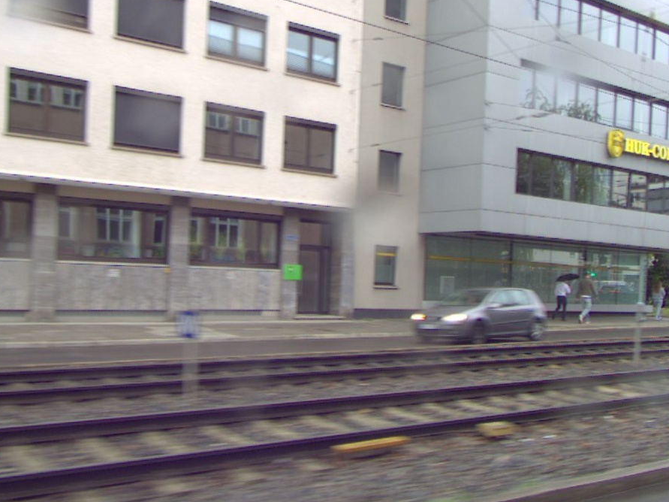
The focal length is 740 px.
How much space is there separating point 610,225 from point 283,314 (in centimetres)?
1470

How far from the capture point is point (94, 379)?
32.0ft

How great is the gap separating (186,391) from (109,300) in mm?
13182

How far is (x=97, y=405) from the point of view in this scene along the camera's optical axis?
7749mm

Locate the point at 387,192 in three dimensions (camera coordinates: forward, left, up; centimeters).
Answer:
(2762, -183, 202)

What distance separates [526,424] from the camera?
8.12 metres

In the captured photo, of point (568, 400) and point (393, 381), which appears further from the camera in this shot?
point (393, 381)

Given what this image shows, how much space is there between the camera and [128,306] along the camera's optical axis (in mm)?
21085

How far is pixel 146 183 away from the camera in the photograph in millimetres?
20810

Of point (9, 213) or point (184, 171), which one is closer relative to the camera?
point (9, 213)

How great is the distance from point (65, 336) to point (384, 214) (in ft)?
47.5

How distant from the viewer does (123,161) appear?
2092 centimetres

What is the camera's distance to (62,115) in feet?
79.5

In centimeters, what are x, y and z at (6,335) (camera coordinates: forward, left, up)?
(1525, 713, -176)

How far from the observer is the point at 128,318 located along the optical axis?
20495mm

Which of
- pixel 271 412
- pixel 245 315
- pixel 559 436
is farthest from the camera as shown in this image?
pixel 245 315

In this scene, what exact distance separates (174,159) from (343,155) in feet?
21.9

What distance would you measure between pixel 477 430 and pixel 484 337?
10333 mm

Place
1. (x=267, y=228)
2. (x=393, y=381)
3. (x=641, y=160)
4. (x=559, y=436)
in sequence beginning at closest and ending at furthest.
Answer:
(x=559, y=436), (x=393, y=381), (x=267, y=228), (x=641, y=160)

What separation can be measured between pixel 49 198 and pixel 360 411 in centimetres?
1386

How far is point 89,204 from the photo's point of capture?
24.3 meters

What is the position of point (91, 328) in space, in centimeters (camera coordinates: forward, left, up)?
(1752, 596, -181)

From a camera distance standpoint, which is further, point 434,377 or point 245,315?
point 245,315
